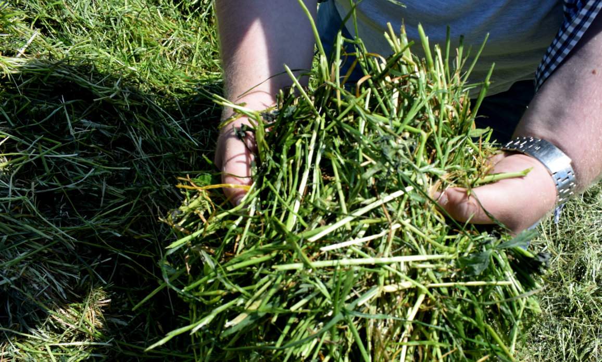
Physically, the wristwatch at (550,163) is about 70 mm in length.
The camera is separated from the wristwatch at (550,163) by 721 mm.
